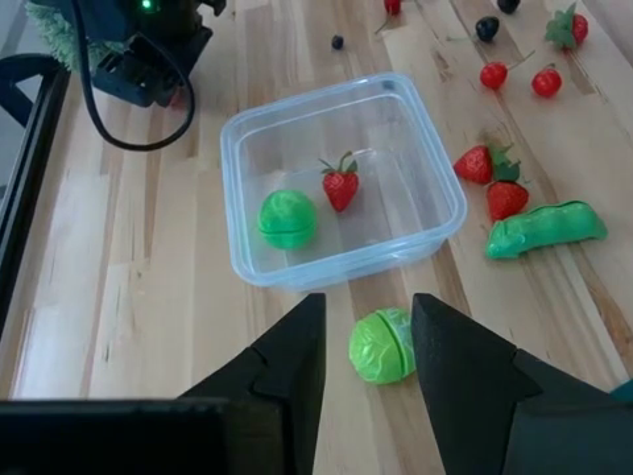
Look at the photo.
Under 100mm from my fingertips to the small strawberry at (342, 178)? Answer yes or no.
no
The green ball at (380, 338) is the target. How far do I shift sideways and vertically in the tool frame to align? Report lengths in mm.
18mm right and 106mm down
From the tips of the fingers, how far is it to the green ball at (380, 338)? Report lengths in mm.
190mm
